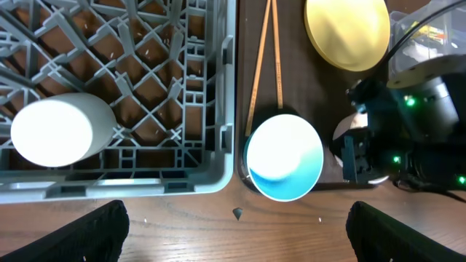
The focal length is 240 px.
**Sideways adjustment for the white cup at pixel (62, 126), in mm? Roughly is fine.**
142 to the left

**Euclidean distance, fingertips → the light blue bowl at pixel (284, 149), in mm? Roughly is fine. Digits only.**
283

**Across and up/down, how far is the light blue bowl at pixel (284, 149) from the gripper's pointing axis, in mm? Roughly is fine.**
77 to the right / 115 down

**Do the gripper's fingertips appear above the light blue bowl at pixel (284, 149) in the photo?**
no

